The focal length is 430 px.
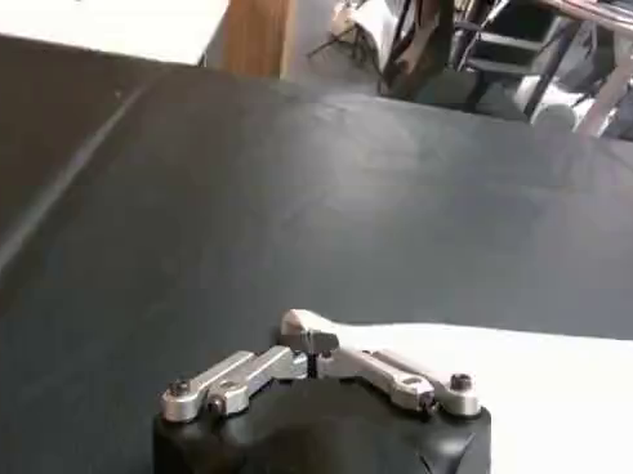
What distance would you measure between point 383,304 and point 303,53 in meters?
3.356

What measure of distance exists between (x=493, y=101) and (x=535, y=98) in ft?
3.178

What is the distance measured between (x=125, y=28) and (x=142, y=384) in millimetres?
577

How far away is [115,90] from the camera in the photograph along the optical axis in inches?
16.65

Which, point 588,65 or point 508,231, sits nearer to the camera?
point 508,231

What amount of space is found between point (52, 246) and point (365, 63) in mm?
3439

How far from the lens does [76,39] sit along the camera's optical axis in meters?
0.539

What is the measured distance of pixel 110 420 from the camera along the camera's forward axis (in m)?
0.185

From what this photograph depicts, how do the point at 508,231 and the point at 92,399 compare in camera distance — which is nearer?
the point at 92,399

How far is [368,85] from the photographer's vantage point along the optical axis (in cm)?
301.2

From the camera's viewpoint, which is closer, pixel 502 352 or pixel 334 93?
pixel 502 352

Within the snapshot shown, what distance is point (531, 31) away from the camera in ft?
11.504

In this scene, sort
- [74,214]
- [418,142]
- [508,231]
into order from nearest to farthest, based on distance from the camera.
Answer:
[74,214] → [508,231] → [418,142]

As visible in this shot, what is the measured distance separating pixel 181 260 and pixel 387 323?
0.135 m

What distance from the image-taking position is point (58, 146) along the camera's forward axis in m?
0.333

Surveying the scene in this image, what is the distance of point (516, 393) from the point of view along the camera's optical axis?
232 millimetres

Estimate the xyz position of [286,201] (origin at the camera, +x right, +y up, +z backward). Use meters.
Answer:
(-0.024, 0.028, -0.337)

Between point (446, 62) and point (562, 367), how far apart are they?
140.3 cm

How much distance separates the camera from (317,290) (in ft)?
0.894

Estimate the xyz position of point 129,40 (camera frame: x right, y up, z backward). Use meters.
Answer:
(-0.259, 0.272, -0.569)

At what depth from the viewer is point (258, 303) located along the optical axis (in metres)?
0.255

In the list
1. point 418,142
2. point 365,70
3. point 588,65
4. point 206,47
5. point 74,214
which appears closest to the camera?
point 74,214

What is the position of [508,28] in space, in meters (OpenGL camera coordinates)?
(1.511, 1.644, -3.455)
